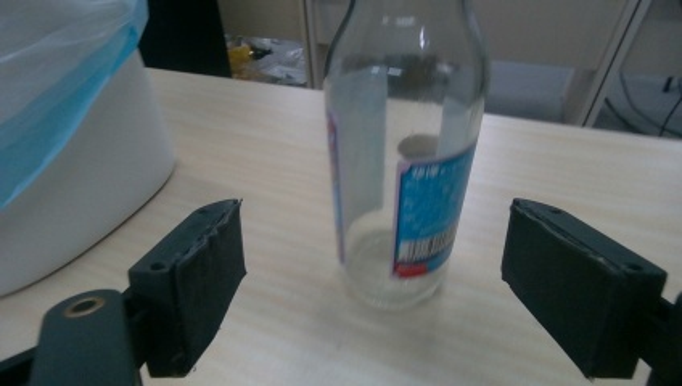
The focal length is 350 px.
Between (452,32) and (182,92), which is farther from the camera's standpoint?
(182,92)

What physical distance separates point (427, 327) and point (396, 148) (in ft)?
0.344

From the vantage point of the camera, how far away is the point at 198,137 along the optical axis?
13.46 inches

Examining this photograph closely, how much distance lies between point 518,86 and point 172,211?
2.073m

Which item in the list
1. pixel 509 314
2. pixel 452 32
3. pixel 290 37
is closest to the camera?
pixel 452 32

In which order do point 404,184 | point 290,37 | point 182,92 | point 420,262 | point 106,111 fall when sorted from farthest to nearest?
point 290,37
point 182,92
point 106,111
point 420,262
point 404,184

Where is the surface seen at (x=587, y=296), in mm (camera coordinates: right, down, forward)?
(48, 20, 68)

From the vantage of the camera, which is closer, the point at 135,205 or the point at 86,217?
the point at 86,217

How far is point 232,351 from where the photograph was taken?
0.175 m

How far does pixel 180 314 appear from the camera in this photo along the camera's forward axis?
0.065 meters

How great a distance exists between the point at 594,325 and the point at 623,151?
0.299 metres

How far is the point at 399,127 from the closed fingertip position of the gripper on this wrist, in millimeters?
32

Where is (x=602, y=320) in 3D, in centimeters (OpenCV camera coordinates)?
(4.9, 2.4, 6.5)

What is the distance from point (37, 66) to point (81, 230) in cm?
10.1

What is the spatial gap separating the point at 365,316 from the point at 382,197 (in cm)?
8.0

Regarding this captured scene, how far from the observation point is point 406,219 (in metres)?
0.143

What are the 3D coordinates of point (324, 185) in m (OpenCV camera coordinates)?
(-0.013, -0.005, 0.274)

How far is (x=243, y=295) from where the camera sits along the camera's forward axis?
200 mm

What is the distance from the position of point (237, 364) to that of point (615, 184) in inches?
11.29

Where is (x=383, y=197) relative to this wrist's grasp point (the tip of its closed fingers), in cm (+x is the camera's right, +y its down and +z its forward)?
(0.8, -0.5, 2.6)

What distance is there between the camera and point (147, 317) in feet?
0.209

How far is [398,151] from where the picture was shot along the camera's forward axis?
0.409 ft

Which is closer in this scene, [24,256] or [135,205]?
[24,256]

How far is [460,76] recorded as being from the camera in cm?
11.3

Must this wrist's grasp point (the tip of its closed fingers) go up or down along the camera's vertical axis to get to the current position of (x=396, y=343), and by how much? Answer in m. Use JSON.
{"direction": "down", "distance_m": 0.069}

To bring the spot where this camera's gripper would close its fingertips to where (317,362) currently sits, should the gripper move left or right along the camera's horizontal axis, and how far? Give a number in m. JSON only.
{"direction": "left", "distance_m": 0.020}

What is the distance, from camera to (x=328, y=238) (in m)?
0.231
